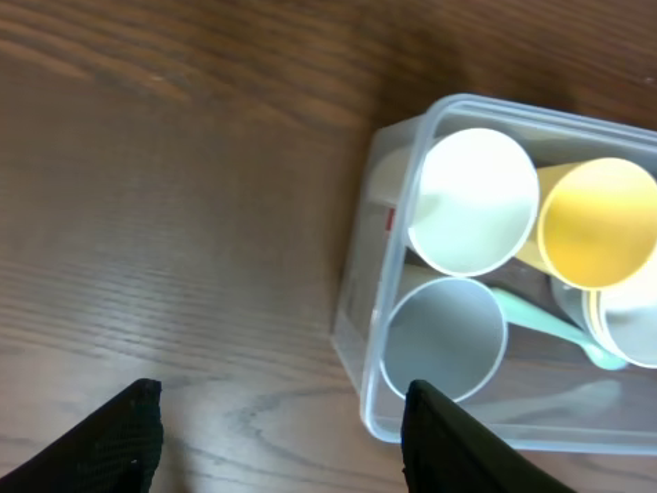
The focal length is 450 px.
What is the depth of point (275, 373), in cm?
33.3
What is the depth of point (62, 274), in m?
0.293
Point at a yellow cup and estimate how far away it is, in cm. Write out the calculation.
Location: (592, 242)
Opposite edges: (578, 285), (609, 158)
Size in pixels = √((609 − 578)² + (285 − 158)²) = 131 px
Actual size ≈ 7.3 cm
Distance = focal length × actual size / size in pixels = 450 × 7.3 / 131 = 25.1 cm
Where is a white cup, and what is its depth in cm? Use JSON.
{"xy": [472, 209], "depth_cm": 24.6}
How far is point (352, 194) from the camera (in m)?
0.315
